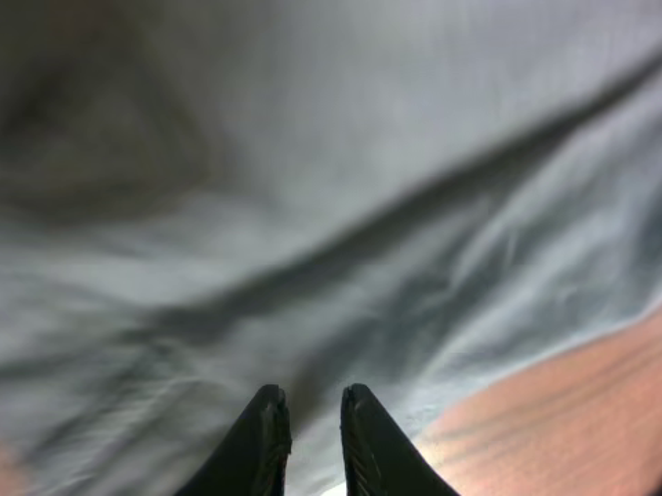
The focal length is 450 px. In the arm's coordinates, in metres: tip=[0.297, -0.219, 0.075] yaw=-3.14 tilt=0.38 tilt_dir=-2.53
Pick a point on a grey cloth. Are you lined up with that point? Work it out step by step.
Grey cloth: at (221, 197)
Spot straight below the gripper: (243, 283)
Offset right in the image: about -0.008 m
Offset up in the image: about 0.034 m
Image right, in the arm's axes = (cos(yaw), sin(yaw)) = (cos(-3.14), sin(-3.14)) = (-1.000, -0.002)
Image up, in the arm's axes = (-sin(yaw), cos(yaw)) = (0.002, -1.000)
Move = offset right * image right + offset up * image up = -0.008 * (-1.000, -0.002) + 0.034 * (0.002, -1.000) = (0.008, -0.034) m
New position = tip + move = (0.297, -0.219) + (0.008, -0.034) = (0.305, -0.253) m
Distance to move = sqrt(0.008^2 + (-0.034)^2) = 0.035 m
Lined up (within 0.02 m)? 0.035 >= 0.02, so no
